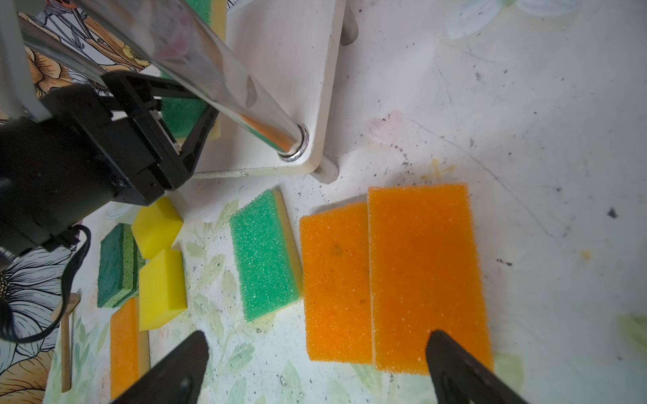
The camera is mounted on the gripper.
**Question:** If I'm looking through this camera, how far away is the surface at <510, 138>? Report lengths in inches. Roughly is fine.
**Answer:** Around 6 in

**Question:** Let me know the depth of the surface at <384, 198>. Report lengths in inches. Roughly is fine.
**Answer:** Around 7 in

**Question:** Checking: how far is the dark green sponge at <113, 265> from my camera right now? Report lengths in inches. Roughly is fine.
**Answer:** Around 14 in

